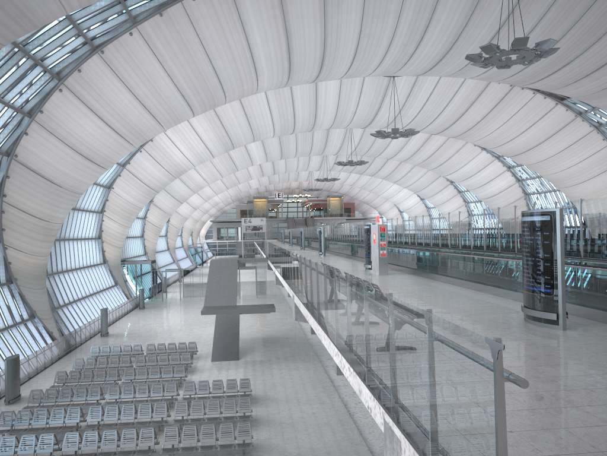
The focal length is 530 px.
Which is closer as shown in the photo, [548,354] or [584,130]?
[548,354]

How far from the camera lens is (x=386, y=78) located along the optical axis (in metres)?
43.7

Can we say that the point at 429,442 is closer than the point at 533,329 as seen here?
Yes

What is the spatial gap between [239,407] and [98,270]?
30.4 meters

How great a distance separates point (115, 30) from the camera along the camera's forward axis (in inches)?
939

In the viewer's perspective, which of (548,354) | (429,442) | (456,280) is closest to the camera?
(429,442)

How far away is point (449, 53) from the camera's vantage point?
3147 cm

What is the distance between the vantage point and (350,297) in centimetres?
623

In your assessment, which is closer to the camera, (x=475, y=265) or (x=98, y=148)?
(x=475, y=265)

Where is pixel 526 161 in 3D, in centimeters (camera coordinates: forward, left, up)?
(5377, -2277, 676)

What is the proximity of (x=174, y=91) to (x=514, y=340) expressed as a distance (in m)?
24.7

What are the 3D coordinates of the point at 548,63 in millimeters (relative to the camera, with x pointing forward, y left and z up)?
(32188, -15009, 10036)

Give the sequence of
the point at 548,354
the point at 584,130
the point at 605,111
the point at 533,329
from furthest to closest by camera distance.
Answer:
the point at 584,130, the point at 605,111, the point at 533,329, the point at 548,354

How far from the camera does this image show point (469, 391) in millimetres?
2879

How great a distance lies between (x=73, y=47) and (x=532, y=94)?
122 feet

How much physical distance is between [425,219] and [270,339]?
14.5 m

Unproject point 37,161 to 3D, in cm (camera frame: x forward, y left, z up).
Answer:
(2684, 1361, 337)

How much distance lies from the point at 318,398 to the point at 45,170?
723 inches

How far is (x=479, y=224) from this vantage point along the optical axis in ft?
55.5

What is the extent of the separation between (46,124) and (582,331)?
25.4m

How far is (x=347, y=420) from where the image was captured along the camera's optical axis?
1835cm

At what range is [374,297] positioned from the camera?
4997 mm

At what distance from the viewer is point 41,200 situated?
1117 inches
